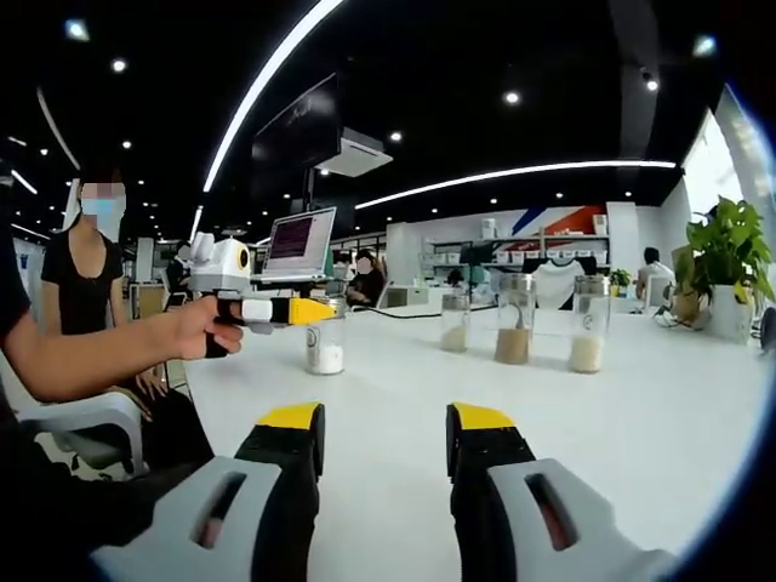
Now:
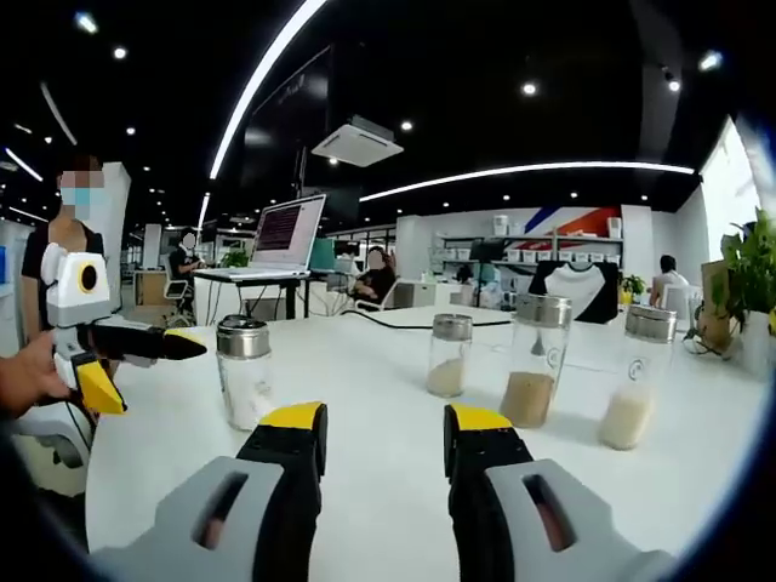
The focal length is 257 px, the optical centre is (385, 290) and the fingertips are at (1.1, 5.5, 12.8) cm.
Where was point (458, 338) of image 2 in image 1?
[461, 309]
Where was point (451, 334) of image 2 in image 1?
[456, 306]
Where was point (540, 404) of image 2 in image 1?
[521, 346]
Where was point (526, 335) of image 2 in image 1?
[510, 312]
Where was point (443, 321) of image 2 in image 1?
[449, 298]
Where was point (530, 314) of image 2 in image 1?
[508, 284]
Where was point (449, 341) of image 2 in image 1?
[454, 311]
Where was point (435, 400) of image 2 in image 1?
[445, 359]
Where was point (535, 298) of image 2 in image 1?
[513, 275]
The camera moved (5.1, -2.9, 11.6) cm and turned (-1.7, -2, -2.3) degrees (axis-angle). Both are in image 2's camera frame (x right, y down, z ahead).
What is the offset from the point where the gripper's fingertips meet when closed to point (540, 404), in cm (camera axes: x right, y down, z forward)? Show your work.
Same point in image 1: (521, 346)
Lens distortion: too large to triangulate
Depth by eye ≈ 18.2 cm
Right of the camera ≈ 13.8 cm
Down from the camera ≈ 10.2 cm
Offset = (right, down, depth) − fingertips = (13.8, 10.2, 18.2) − (1.1, 5.5, 12.8) = (12.7, 4.7, 5.4) cm
Would the fingertips close on that exact spot? no
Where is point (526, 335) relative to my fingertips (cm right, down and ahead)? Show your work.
Same point in image 1: (510, 312)
Lens distortion: too large to triangulate
Depth by eye ≈ 19.5 cm
Right of the camera ≈ 12.2 cm
Down from the camera ≈ 3.9 cm
Offset = (right, down, depth) − fingertips = (12.2, 3.9, 19.5) − (1.1, 5.5, 12.8) = (11.1, -1.6, 6.7) cm
Would the fingertips close on that exact spot? no
